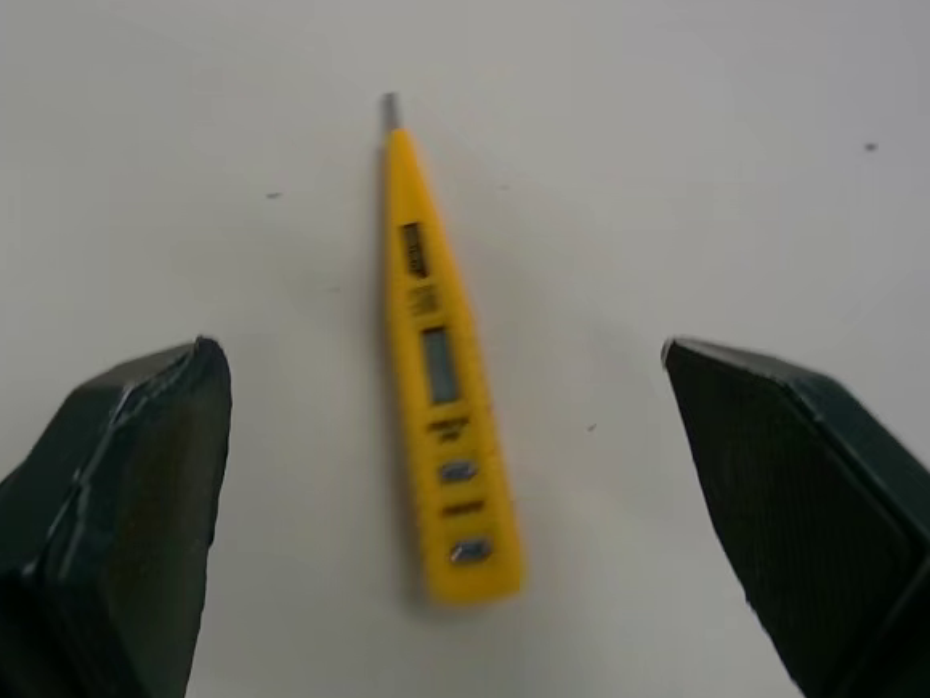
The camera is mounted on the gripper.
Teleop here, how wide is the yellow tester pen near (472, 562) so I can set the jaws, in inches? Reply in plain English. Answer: The yellow tester pen near (472, 562) is roughly 0.7in across.
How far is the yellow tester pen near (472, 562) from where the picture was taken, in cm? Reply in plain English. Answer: From the viewpoint of this photo, the yellow tester pen near (472, 562) is 11.4cm away.
